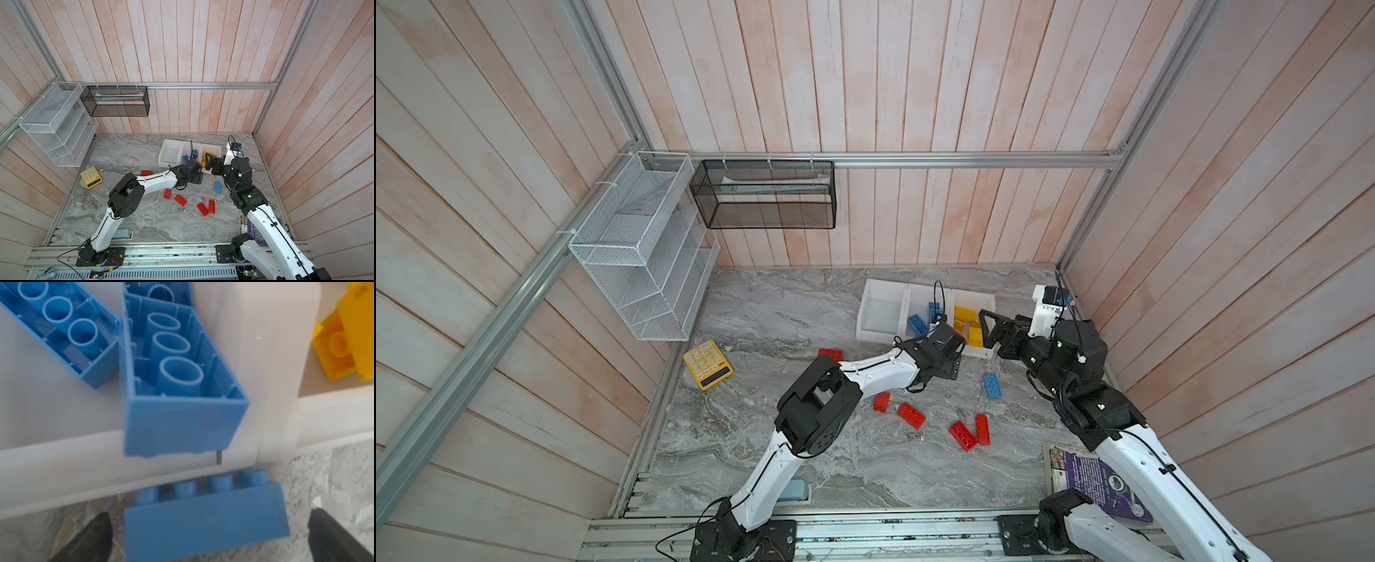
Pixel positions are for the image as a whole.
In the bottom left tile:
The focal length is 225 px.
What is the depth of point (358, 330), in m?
0.101
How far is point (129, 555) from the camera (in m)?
0.082
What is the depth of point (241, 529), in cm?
8.8
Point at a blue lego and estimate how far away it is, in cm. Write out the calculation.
Location: (204, 532)
Edges: (124, 531), (284, 500)
Size in pixels = sqrt((284 - 124)**2 + (531 - 500)**2) = 163 px
True size ~ 6.3 cm
Depth = focal length * true size / size in pixels = 225 * 6.3 / 163 = 8.7 cm
